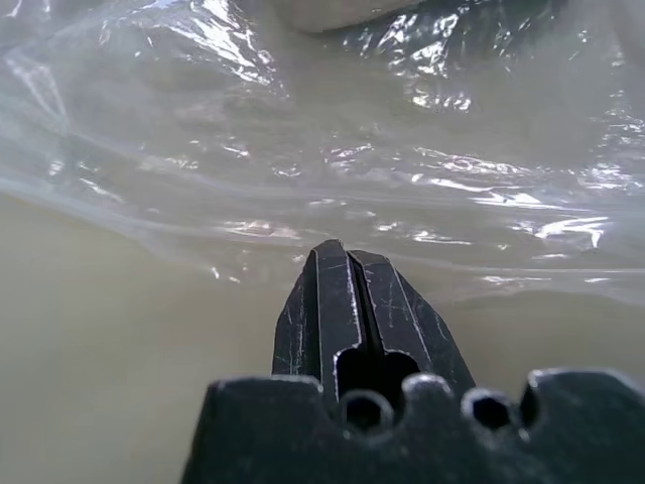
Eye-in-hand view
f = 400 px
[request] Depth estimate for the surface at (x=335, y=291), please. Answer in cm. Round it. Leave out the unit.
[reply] 7
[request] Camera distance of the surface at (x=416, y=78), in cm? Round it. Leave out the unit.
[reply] 14
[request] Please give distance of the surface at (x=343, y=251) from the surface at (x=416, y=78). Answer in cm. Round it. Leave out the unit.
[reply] 9
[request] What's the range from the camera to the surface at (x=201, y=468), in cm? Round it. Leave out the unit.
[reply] 5
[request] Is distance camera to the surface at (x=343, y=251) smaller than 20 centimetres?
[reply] yes
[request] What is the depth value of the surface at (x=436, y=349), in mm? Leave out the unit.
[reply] 62
